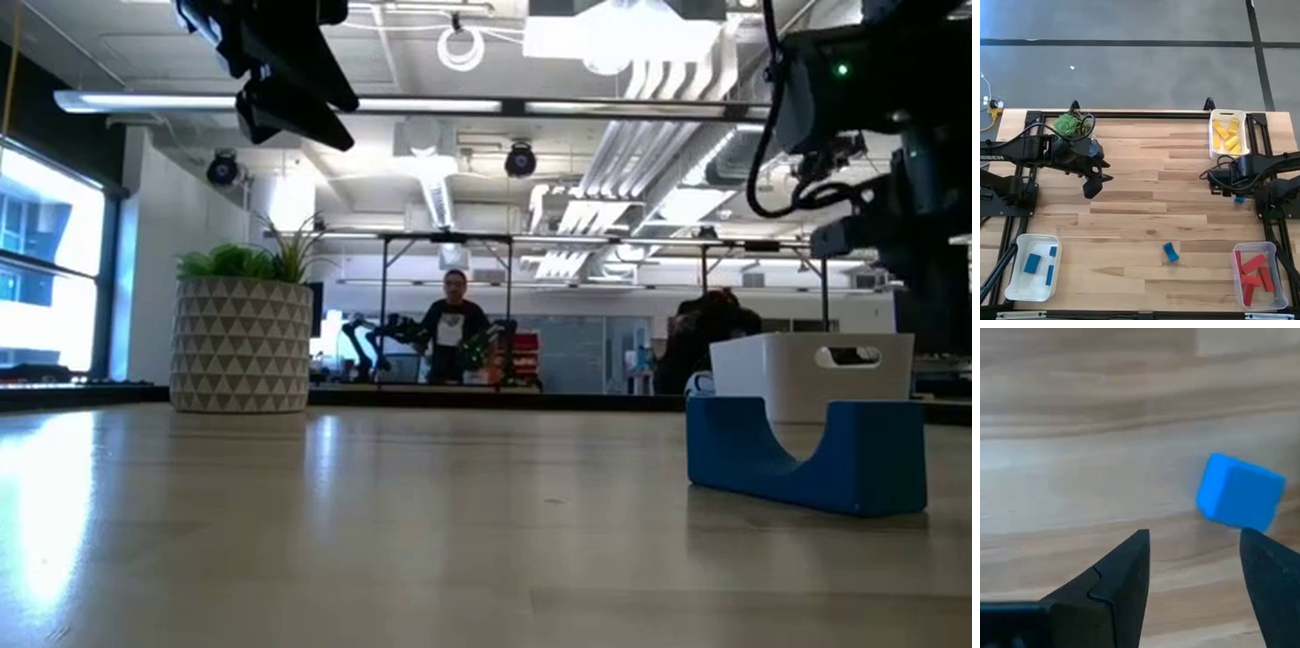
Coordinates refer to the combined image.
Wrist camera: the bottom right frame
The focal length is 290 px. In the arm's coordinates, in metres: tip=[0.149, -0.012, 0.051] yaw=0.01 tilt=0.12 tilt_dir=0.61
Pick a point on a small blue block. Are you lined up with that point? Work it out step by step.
Small blue block: at (1239, 492)
Going straight down, the gripper lands at: (1176, 489)
Error right in the image ≈ 0.029 m
Error up in the image ≈ 0.007 m
Image right, in the arm's axes = (cos(yaw), sin(yaw)) = (cos(0.01), sin(0.01)) = (1.000, 0.010)
Image up, in the arm's axes = (-sin(yaw), cos(yaw)) = (-0.010, 1.000)
Move = error right × image right + error up × image up = 0.029 × (1.000, 0.010) + 0.007 × (-0.010, 1.000) = (0.029, 0.007) m
New position = tip + move = (0.149, -0.012) + (0.029, 0.007) = (0.178, -0.005) m
Length of the move = √(0.029² + 0.007²) = 0.030 m
Lined up (within 0.02 m)? 0.030 ≥ 0.02, so no
